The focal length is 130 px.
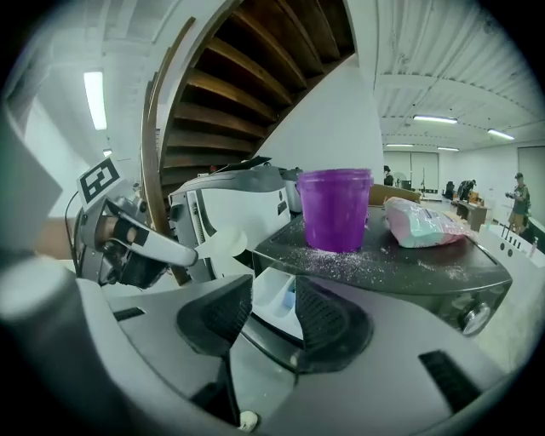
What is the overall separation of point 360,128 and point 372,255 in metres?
1.644

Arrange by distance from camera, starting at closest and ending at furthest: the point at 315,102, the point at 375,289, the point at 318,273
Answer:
the point at 375,289 → the point at 318,273 → the point at 315,102

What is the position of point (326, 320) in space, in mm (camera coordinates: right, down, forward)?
(33, 66, 62)

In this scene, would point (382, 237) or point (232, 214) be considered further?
point (232, 214)

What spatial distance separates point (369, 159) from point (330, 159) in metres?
0.477

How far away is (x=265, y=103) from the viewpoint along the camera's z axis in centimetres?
123.2

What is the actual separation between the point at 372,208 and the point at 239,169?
0.697 meters

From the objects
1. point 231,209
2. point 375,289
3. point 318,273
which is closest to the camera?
point 375,289

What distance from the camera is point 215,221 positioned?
541 millimetres

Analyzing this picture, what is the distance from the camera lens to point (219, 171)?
2.133ft

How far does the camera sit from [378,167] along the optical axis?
4.254ft

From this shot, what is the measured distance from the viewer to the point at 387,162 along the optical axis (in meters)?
3.610

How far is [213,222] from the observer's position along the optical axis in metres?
0.545

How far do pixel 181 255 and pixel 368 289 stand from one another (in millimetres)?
254

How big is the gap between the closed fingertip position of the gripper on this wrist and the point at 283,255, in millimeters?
161

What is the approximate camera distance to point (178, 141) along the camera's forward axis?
948 mm

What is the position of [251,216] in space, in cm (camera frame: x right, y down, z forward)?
(-8.9, 1.1, 52.8)

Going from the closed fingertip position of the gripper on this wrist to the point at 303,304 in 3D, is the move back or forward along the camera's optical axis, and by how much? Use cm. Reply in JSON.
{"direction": "back", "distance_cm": 2.0}

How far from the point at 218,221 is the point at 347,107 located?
5.775 ft

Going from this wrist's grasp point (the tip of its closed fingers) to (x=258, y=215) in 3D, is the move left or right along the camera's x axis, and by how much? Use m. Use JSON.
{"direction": "left", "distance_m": 0.055}

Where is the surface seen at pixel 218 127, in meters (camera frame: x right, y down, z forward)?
(-0.550, -0.873, 1.096)

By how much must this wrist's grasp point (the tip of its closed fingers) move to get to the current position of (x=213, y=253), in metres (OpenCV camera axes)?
(-0.074, 0.001, 0.055)

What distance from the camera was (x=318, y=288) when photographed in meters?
0.076

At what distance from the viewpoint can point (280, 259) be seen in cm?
25.2

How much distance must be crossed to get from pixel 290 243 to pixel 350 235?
13.7 cm

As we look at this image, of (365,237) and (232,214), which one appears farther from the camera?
(232,214)

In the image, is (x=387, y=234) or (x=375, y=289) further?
(x=387, y=234)
